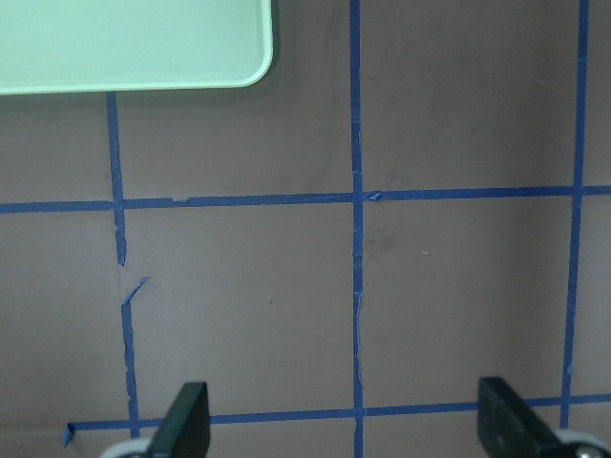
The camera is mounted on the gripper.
> How far into the scene is the surface at column 256, row 374, counting from the camera, in centimeters? Round it.
48
> How far into the scene is the surface at column 113, row 412, counting from the camera, in centimeters? Round it.
47
> How far into the scene is the surface at column 83, row 182, counting from the camera, in centimeters? Round it.
44
> How far into the scene is the surface at column 9, row 83, counting from the camera, in centimeters? Round it.
43
> How far into the scene is the surface at column 410, row 197, counting from the camera, in centimeters? Round it.
46
> How far into the scene is the surface at column 3, row 435, counting from the camera, in centimeters? Round it.
47
> How far back from the lens is the surface at column 480, row 235, in centimeters? Round it.
47
> I want to know how far the surface at column 410, row 197 is from the surface at column 9, row 83. In centimeters, please. Round it.
41
